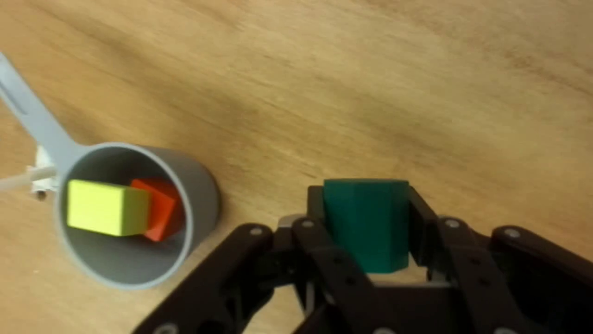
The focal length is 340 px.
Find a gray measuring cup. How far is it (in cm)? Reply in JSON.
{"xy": [130, 262], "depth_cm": 22.1}
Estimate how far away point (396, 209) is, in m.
0.143
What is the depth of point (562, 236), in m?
0.211
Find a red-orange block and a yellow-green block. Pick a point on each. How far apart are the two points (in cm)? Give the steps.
Red-orange block: at (165, 200), depth ~ 22.3 cm
Yellow-green block: at (108, 207), depth ~ 19.5 cm
Gap across the image ~ 2.2 cm
Depth gap = 22.3 - 19.5 = 2.8 cm
Straight-line distance = sqrt(gap across the image**2 + depth gap**2) = sqrt(2.2**2 + 2.8**2) = 3.6 cm
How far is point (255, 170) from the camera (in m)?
0.240
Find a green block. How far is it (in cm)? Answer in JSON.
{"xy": [367, 205], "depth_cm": 14.1}
